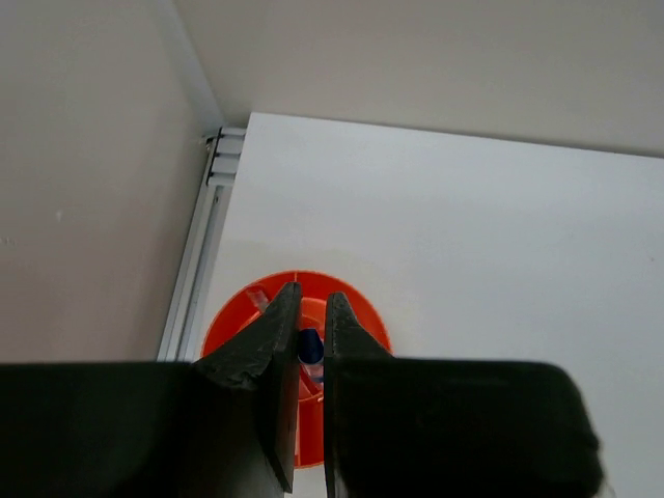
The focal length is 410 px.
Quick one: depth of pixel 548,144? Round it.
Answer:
The depth is 0.52 m.
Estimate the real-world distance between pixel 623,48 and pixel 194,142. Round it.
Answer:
Close to 0.47 m.
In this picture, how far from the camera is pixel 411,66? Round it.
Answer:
About 0.43 m.
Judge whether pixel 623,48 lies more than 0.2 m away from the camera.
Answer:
Yes
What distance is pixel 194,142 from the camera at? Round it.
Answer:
Looks like 0.51 m.
